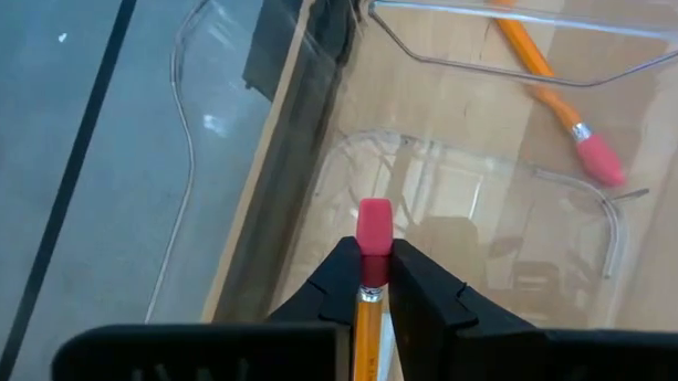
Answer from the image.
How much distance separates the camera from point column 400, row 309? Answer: ~86 millimeters
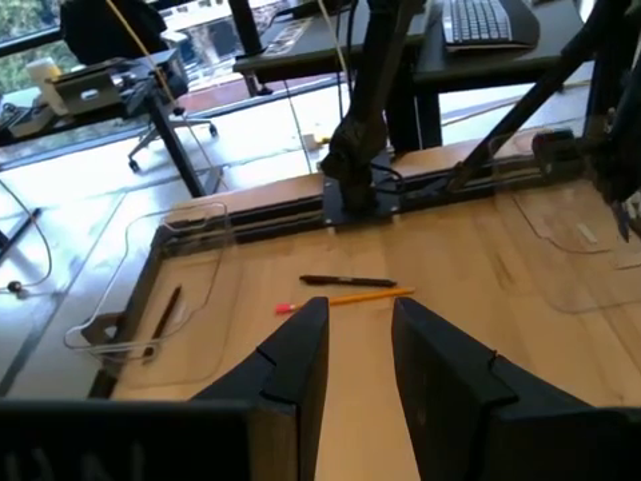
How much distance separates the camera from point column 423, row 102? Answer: ~1021 millimeters
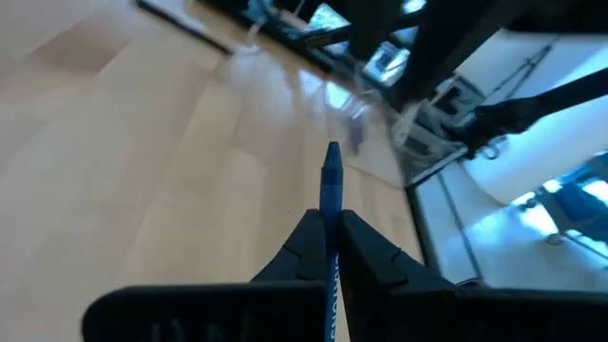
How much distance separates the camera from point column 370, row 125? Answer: ~567 millimeters
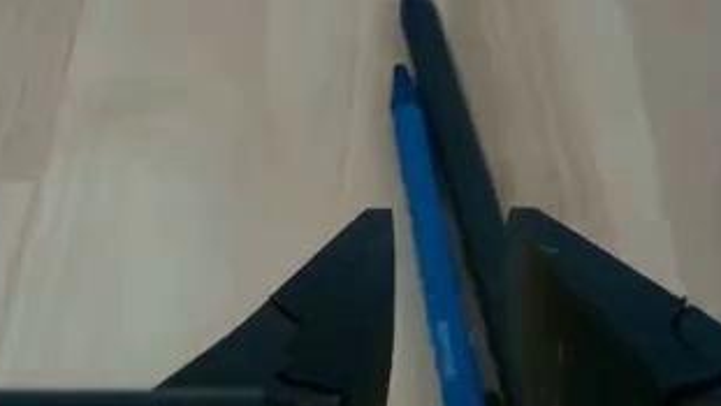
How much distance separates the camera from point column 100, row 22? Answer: ~193 millimeters
